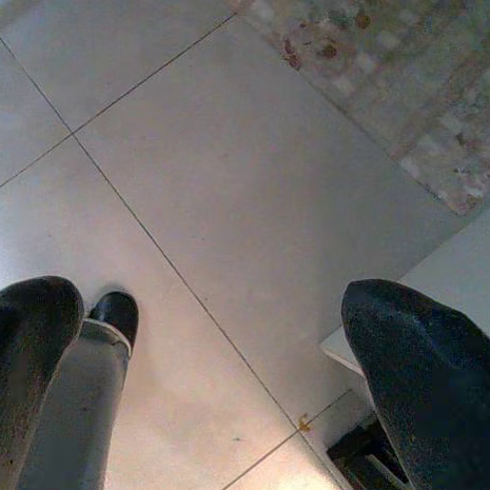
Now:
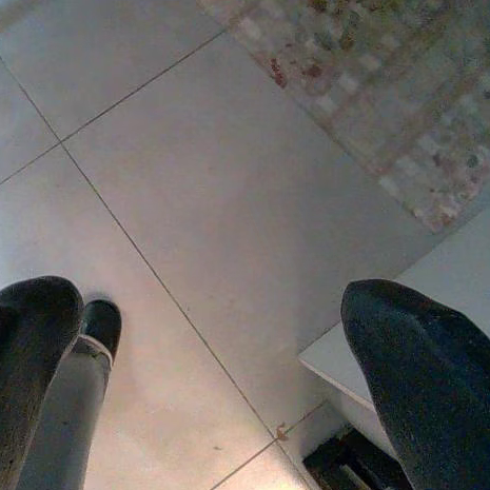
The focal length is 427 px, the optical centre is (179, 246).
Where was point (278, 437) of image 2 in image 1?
[301, 428]
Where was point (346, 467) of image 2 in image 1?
[371, 457]
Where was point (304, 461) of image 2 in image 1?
[328, 451]
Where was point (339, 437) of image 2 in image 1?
[364, 427]
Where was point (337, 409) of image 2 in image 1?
[362, 397]
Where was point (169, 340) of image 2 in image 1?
[187, 331]
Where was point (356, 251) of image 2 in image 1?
[377, 236]
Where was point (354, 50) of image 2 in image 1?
[371, 27]
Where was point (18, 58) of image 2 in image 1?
[27, 50]
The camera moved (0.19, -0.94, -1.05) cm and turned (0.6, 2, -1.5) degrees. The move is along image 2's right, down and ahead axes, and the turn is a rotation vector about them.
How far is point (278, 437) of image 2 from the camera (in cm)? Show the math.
Match in image 1: (301, 428)
Lens distortion: small
Without the rotation = (301, 428) rotated by (-0.6, -2, 1.5) degrees = (281, 435)
Parallax in x = 281 - 278 = 3 px, too small to triangulate
Depth by eye ≈ 67.8 cm
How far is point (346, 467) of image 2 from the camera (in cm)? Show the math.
Match in image 1: (371, 457)
Lens distortion: small
Without the rotation = (371, 457) rotated by (-0.6, -2, 1.5) degrees = (349, 464)
Parallax in x = 349 - 346 = 3 px, too small to triangulate
Depth by eye ≈ 61.2 cm
